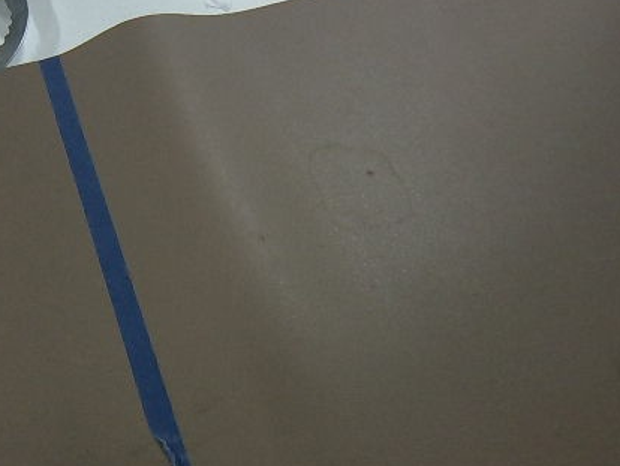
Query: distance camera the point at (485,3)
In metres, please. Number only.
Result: 0.384
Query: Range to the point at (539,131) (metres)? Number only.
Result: 0.342
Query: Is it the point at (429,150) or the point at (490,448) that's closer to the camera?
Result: point at (490,448)
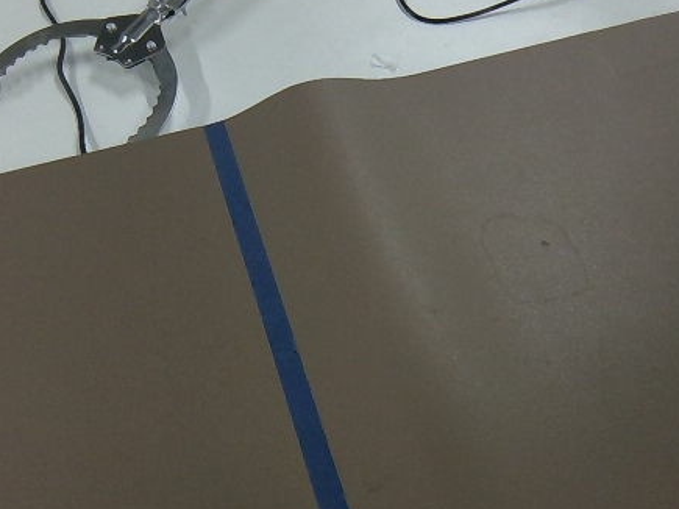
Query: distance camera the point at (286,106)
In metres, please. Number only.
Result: 0.359
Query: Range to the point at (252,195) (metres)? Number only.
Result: 0.335
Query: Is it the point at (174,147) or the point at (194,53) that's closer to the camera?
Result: point at (174,147)
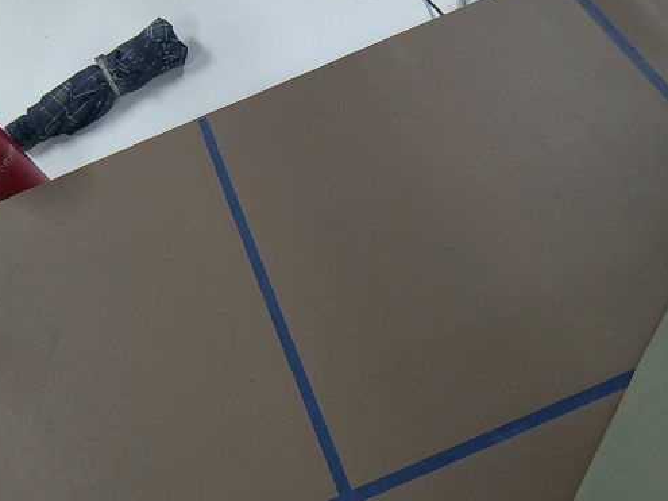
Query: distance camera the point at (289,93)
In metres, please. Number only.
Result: 0.645
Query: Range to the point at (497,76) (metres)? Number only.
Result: 0.621
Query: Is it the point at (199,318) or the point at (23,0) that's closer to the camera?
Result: point at (199,318)
